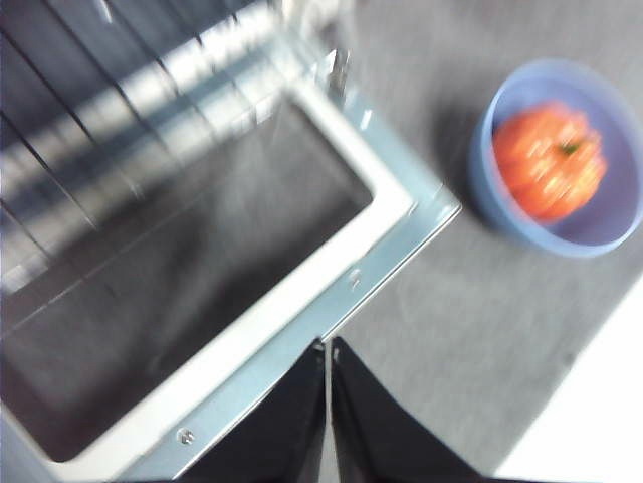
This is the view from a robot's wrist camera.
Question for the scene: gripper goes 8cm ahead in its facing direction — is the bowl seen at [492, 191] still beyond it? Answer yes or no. yes
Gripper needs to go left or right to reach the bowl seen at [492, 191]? right
